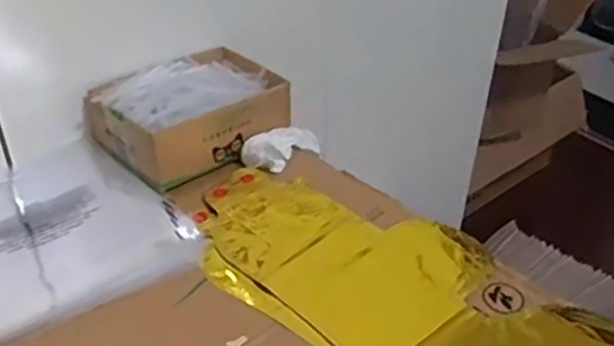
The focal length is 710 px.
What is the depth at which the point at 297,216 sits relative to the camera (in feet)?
2.323

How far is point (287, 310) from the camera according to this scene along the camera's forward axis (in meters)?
0.616

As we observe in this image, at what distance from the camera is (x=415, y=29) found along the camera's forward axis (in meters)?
1.477

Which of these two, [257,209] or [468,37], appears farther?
[468,37]

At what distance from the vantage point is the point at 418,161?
171.4cm

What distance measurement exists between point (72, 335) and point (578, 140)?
1744 millimetres

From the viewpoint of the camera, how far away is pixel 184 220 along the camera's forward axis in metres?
0.706

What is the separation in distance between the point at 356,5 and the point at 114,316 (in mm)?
1040

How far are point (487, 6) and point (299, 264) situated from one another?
2.807ft

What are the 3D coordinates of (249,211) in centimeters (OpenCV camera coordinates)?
(-5.7, 3.9, 71.3)

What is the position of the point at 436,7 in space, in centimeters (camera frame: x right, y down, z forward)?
(25.8, -32.7, 140.6)

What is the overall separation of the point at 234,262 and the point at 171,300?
7.1 centimetres

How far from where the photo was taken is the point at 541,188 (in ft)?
6.603

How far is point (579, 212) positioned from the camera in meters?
2.032

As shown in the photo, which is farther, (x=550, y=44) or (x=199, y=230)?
(x=550, y=44)

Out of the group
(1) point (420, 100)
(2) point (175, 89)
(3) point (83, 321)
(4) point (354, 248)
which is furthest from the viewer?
(1) point (420, 100)

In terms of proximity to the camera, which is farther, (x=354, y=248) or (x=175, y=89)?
(x=175, y=89)

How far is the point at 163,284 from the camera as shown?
64.2 centimetres

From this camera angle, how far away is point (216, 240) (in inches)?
27.35

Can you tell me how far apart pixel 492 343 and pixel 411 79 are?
1057mm

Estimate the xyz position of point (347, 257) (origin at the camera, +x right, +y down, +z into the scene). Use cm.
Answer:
(3.9, 8.1, 67.3)

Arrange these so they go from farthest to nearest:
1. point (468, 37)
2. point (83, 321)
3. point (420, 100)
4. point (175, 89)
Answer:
point (420, 100)
point (468, 37)
point (175, 89)
point (83, 321)

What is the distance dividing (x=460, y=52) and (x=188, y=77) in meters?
0.822
